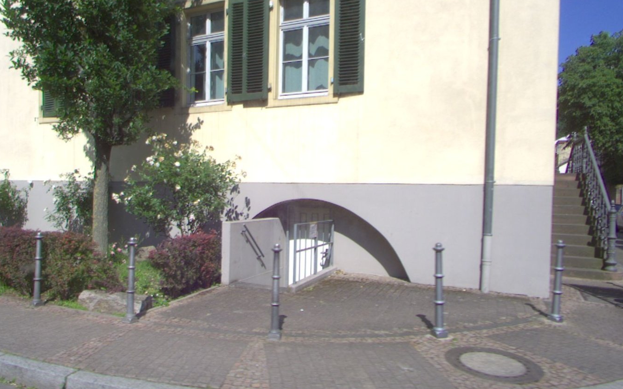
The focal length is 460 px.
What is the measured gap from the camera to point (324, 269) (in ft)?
27.8

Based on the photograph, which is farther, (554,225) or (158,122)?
(158,122)

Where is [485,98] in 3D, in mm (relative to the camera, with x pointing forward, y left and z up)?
(6957, -2491, 1333)

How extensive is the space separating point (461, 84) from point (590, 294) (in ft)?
12.0

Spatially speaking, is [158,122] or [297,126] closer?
[297,126]

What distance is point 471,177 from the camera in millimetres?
7012

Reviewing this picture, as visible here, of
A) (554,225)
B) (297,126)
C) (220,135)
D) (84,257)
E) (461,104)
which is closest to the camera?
(84,257)

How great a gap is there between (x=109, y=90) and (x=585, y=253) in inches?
355

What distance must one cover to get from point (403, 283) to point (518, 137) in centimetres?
263

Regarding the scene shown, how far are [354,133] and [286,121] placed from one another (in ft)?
4.07

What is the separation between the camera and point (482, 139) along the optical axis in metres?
6.99

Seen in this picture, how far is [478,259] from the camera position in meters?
6.96

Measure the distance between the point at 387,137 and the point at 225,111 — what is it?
10.0 feet

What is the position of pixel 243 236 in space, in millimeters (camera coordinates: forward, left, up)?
(7088, 1088, -634)

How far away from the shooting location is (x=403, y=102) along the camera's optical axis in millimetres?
7357

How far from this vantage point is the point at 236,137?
27.5ft

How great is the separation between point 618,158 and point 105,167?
179ft

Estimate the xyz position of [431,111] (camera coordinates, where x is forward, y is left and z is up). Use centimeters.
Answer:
(722, -179, 122)

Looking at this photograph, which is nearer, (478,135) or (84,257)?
(84,257)

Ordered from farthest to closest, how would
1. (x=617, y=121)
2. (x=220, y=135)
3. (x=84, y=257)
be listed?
(x=617, y=121)
(x=220, y=135)
(x=84, y=257)

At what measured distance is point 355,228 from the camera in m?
8.02

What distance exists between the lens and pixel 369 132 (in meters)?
7.55

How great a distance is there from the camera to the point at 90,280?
633cm
